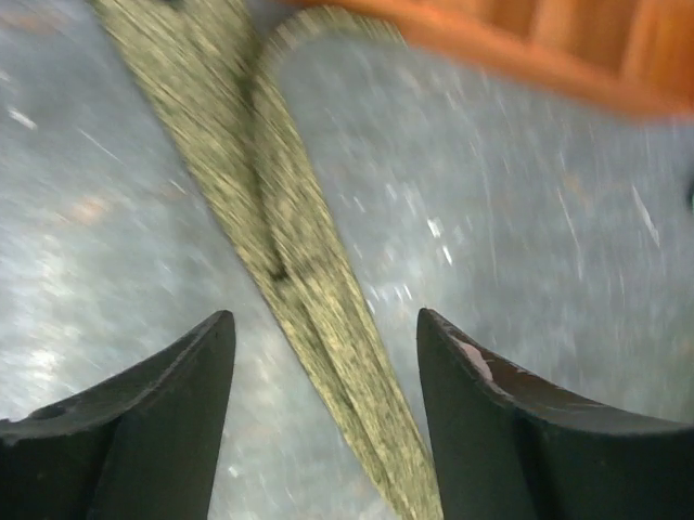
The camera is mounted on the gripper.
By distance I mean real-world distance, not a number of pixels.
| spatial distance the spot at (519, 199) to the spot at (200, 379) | 13.1 inches |
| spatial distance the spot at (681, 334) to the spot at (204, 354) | 21.6 inches |
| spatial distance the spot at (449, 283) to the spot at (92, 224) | 9.9 inches |
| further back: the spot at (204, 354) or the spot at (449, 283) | The spot at (449, 283) |
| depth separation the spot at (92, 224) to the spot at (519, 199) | 4.7 inches |
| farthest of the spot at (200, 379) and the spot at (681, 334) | The spot at (681, 334) |
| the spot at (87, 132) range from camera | 10.0 inches |
